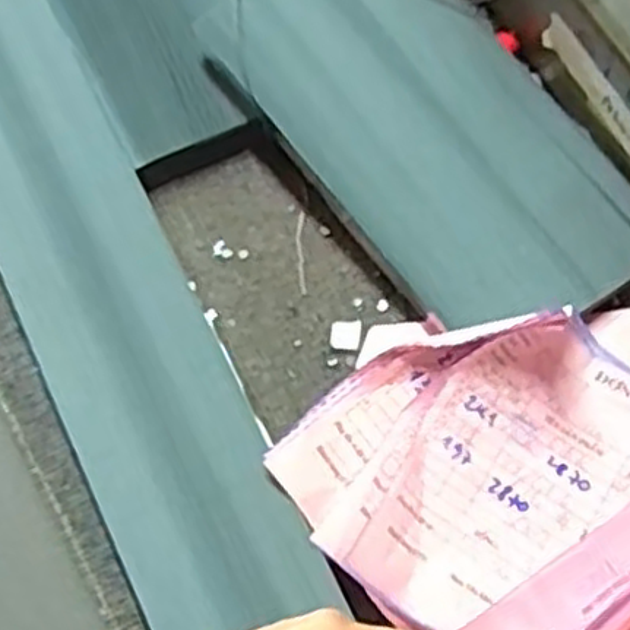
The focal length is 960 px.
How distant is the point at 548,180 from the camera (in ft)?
1.688

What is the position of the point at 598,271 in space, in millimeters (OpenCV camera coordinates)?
(148, -22, 500)

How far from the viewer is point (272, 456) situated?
439 mm

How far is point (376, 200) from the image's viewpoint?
52.6 centimetres

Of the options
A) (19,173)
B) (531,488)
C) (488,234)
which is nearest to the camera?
(531,488)

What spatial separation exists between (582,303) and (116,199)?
0.249 metres

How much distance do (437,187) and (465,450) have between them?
150mm

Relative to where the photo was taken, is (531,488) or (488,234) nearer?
(531,488)

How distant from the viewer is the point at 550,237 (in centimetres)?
50.8

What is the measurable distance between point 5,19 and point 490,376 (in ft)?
1.236

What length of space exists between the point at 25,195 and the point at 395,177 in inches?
8.17

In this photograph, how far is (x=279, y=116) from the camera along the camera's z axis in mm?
552

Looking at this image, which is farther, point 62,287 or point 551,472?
point 62,287

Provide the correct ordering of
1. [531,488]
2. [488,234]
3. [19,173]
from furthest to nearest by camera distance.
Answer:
[19,173], [488,234], [531,488]

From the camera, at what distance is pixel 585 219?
0.508 m

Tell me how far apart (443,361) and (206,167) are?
0.206 metres

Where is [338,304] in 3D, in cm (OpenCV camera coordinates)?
(1.4, -0.4, 52.9)

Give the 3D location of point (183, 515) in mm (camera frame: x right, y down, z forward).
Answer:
(-61, 94, 442)

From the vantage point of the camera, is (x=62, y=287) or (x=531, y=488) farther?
(x=62, y=287)

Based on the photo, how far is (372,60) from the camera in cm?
55.0

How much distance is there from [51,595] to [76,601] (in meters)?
0.012

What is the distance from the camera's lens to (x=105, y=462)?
18.64 inches

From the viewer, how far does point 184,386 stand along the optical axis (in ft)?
1.549
